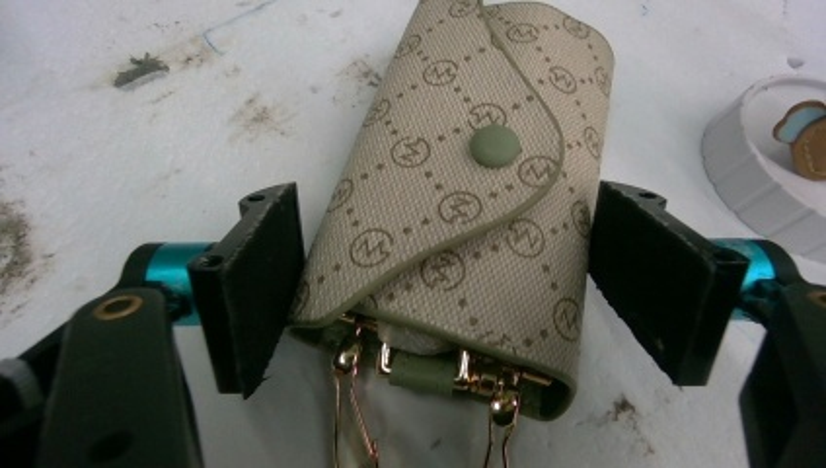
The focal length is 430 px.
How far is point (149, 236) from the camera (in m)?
0.108
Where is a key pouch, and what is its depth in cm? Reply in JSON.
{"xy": [449, 252], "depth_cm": 8.0}
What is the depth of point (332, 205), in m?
0.090
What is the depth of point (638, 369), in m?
0.100
